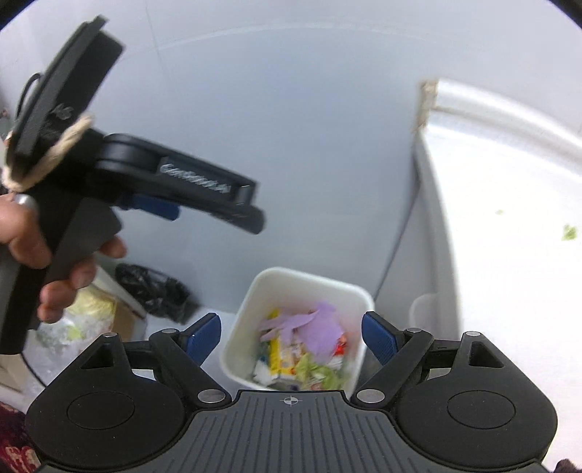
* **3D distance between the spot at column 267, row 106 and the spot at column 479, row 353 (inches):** 12.7
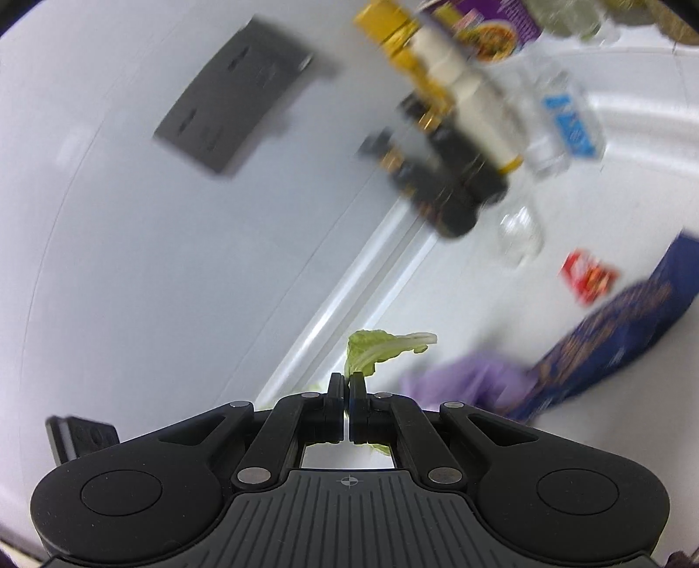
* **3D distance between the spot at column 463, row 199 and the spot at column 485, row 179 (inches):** 1.4
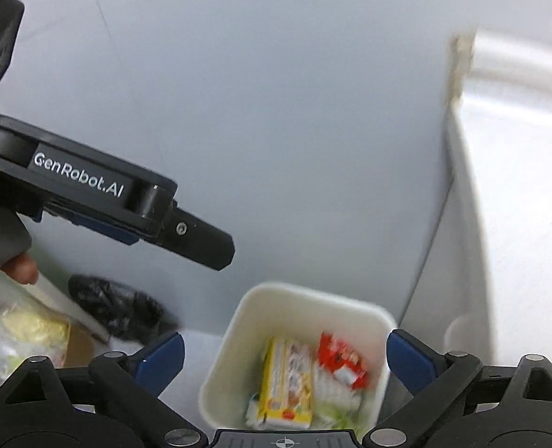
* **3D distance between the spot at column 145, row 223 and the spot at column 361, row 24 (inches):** 9.0
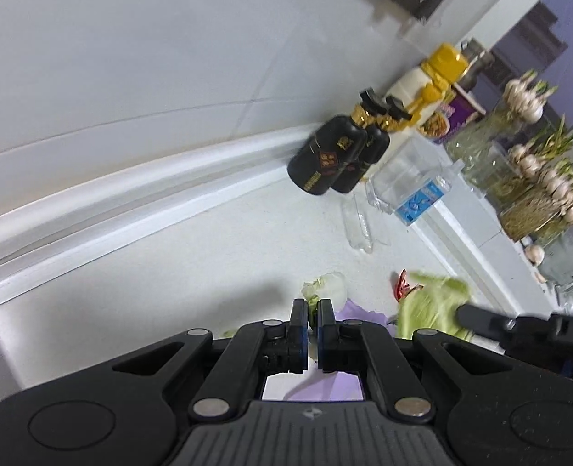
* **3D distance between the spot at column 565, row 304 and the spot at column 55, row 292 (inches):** 29.3
